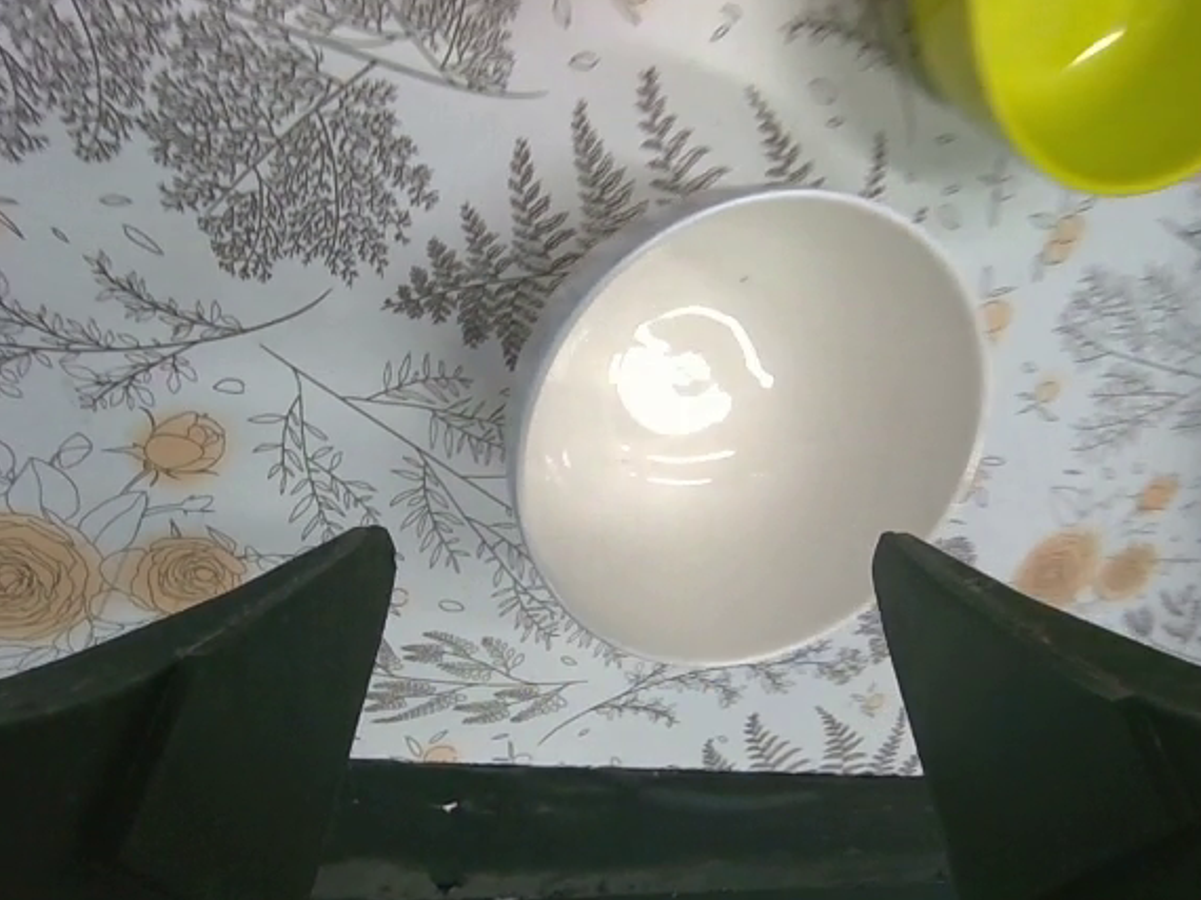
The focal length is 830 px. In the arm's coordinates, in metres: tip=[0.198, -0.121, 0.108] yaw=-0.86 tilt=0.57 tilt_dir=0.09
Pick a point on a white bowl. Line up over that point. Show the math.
White bowl: at (751, 422)
Where the gripper would land: (517, 382)
Offset right in the picture ≈ 0.067 m
Offset up in the picture ≈ -0.017 m
Picture right, in the arm's axes = (cos(yaw), sin(yaw)) = (cos(-0.86), sin(-0.86)) = (0.652, -0.758)
Picture up, in the arm's axes = (-sin(yaw), cos(yaw)) = (0.758, 0.652)
Move = offset right * picture right + offset up * picture up = 0.067 * (0.652, -0.758) + (-0.017) * (0.758, 0.652) = (0.031, -0.062) m
Goal = tip + move = (0.198, -0.121) + (0.031, -0.062) = (0.229, -0.183) m
Length of the move = sqrt(0.031^2 + (-0.062)^2) = 0.069 m
Lined up to begin with (within 0.02 m)? 0.069 >= 0.02, so no
